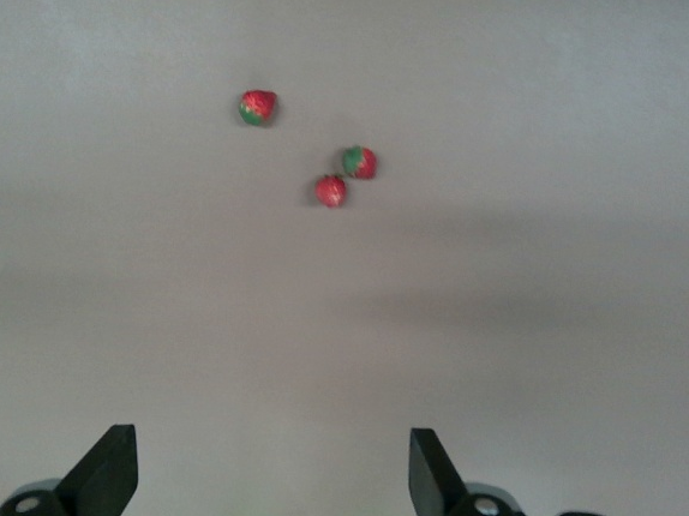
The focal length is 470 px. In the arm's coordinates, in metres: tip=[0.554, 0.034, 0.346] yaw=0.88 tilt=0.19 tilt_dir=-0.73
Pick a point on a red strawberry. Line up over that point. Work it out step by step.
Red strawberry: at (330, 189)
Spot straight below the gripper: (296, 228)
Offset right in the picture ≈ 0.036 m
Offset up in the picture ≈ 0.045 m
Picture right, in the arm's axes = (cos(yaw), sin(yaw)) = (cos(0.88), sin(0.88)) = (0.637, 0.771)
Picture up, in the arm's axes = (-sin(yaw), cos(yaw)) = (-0.771, 0.637)
Move = offset right · picture right + offset up · picture up = 0.036 · (0.637, 0.771) + 0.045 · (-0.771, 0.637) = (-0.012, 0.056) m
Target = tip + move = (0.554, 0.034) + (-0.012, 0.056) = (0.542, 0.090) m
Distance to move = √((-0.012)² + 0.056²) = 0.057 m
Lined up before the move (within 0.02 m)? 0.057 ≥ 0.02, so no
